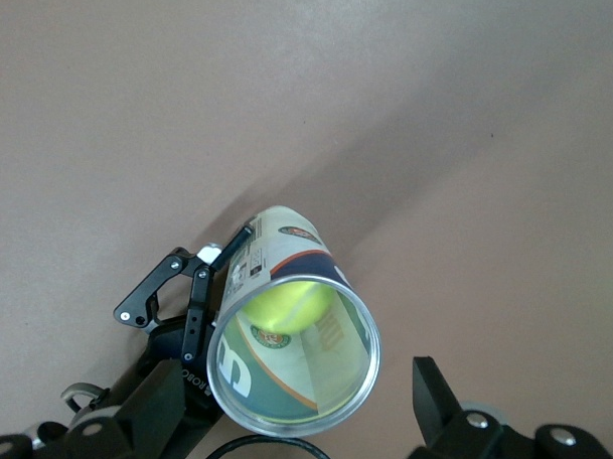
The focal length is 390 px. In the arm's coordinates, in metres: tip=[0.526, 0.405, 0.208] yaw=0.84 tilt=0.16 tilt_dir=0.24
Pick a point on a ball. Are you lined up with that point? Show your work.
Ball: pixel (288, 307)
Going straight down, the gripper lands at: (289, 301)
Error right in the picture ≈ -0.001 m
Error up in the picture ≈ -0.003 m
Picture right, in the arm's axes = (cos(yaw), sin(yaw)) = (cos(0.84), sin(0.84)) = (0.667, 0.745)
Picture up, in the arm's axes = (-sin(yaw), cos(yaw)) = (-0.745, 0.667)
Move = error right × picture right + error up × picture up = -0.001 × (0.667, 0.745) + (-0.003) × (-0.745, 0.667) = (0.002, -0.003) m
New position = tip + move = (0.526, 0.405) + (0.002, -0.003) = (0.528, 0.402) m
Distance to move = √(0.002² + (-0.003)²) = 0.004 m
Lined up (within 0.02 m)? 0.004 < 0.02, so yes
